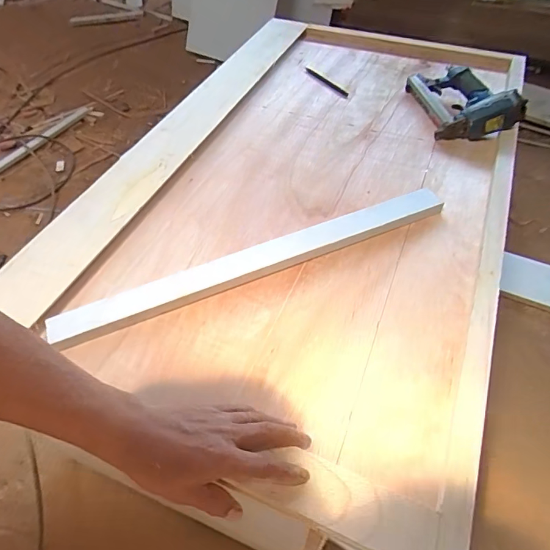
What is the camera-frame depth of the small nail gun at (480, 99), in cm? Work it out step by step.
Edge pixels: (416, 100), (527, 100)
Real size across the view ≈ 19.8 cm
Size in the image = 527 - 416 = 111 px
Focal length ≈ 430 px
Depth = focal length · real size / size in the image = 430 · 19.8 / 111 = 76.7 cm
